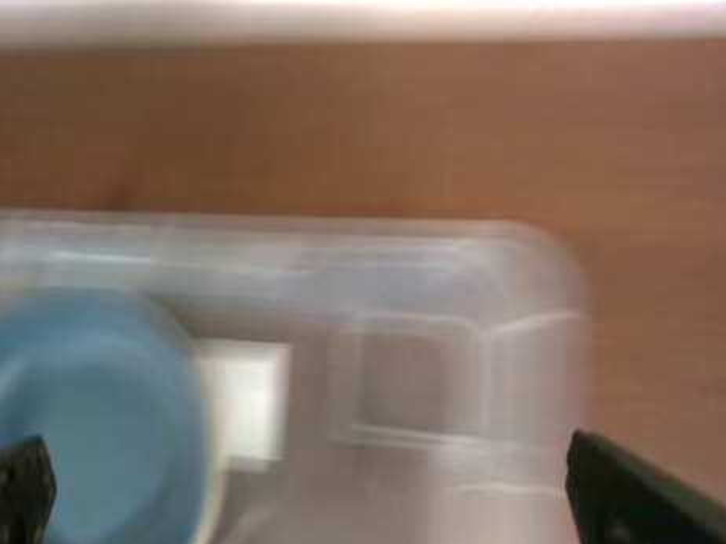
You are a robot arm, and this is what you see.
the blue bowl at (71, 372) left or right of hand: left
distance, fingertips to the container at (422, 311): 9.8 inches
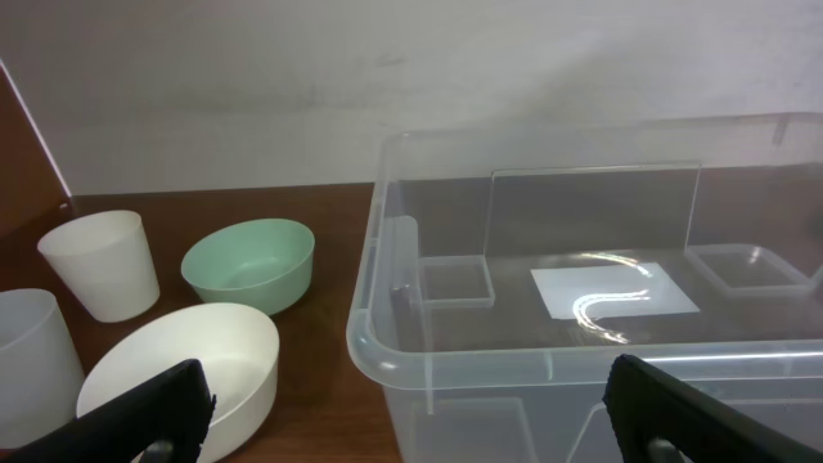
the white bowl at (215, 333) left or right of hand: left
distance, fingertips to the container at (579, 245): 14.4 inches
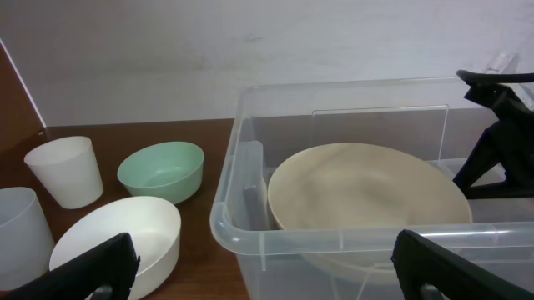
the container at (75, 175) left or right of hand: left
distance, fingertips to the white bowl at (143, 216): 10.5 inches
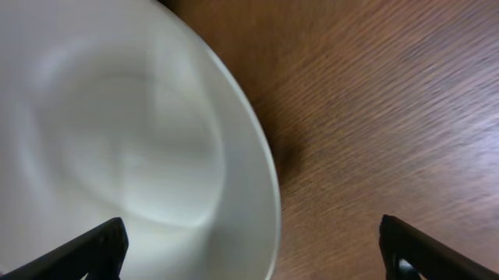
the white bowl at (134, 143) left or right of hand: left
